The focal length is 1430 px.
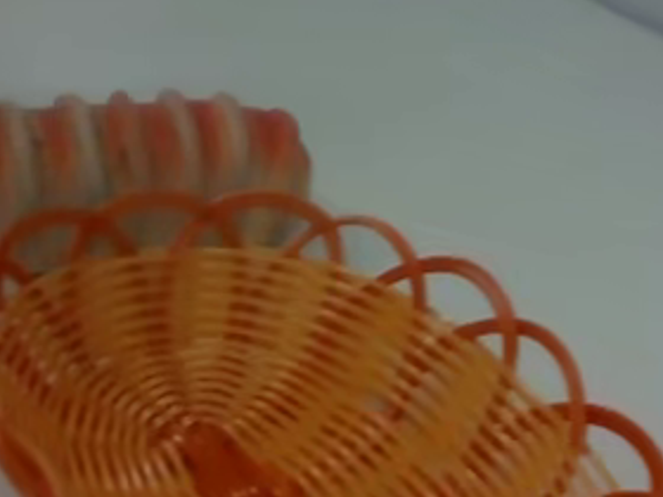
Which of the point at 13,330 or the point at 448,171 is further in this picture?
the point at 448,171

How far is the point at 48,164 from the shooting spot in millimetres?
397

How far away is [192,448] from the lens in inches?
12.80

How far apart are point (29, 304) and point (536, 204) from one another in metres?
0.207

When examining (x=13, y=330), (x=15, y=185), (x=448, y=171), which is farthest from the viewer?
(x=448, y=171)

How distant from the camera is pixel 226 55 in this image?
1.899ft

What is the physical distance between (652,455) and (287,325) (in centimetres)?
9.6

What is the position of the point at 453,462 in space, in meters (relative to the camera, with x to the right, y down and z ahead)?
(0.027, 0.047, 0.315)

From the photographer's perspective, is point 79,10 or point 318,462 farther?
point 79,10

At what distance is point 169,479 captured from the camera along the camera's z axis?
0.317m

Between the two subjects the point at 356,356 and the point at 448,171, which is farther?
the point at 448,171

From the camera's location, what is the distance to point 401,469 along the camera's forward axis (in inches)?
12.56

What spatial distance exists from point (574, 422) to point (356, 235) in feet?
0.512

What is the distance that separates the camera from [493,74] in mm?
587

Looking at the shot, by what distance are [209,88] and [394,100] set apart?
71 millimetres

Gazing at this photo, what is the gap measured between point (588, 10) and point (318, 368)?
1.247 feet

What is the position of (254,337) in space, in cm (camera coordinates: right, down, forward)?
(-1.9, 2.1, 34.5)

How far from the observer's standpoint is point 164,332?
1.128 feet

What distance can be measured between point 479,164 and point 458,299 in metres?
0.100

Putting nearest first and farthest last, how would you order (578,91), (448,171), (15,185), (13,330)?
(13,330) < (15,185) < (448,171) < (578,91)

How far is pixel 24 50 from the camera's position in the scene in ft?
1.840

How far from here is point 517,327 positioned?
0.322 metres

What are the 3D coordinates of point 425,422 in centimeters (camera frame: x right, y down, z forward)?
(2.1, 3.9, 32.5)
